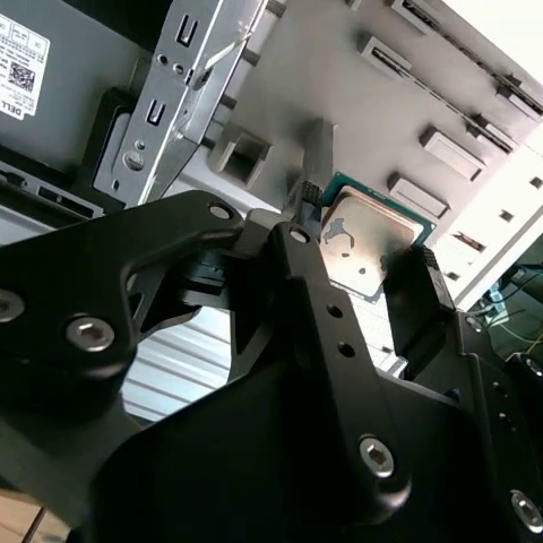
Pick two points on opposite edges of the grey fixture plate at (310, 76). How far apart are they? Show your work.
Actual size: about 21.2 cm
Edges: (260, 60), (473, 195)
Apparent size = sqrt((473 - 260)^2 + (195 - 60)^2) = 252 px
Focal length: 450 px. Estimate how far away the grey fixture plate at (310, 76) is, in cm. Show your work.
Distance = focal length * actual size / apparent size = 450 * 21.2 / 252 = 37.9 cm
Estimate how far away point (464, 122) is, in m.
0.366
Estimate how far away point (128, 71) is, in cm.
20.0
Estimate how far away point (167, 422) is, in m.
0.062
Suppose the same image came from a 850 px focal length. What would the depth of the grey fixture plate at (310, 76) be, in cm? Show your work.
Distance = focal length * actual size / apparent size = 850 * 21.2 / 252 = 71.5 cm
